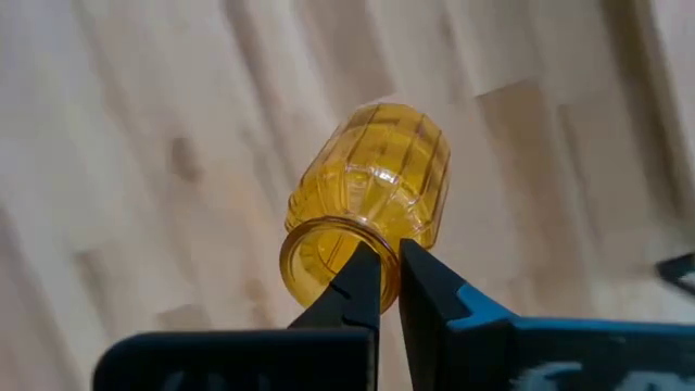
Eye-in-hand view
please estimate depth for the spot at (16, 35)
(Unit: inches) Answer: About 9.7 inches
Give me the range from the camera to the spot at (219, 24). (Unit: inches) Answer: About 9.0 inches
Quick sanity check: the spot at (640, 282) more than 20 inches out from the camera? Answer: Nope
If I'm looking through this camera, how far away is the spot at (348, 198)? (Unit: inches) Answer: About 4.2 inches
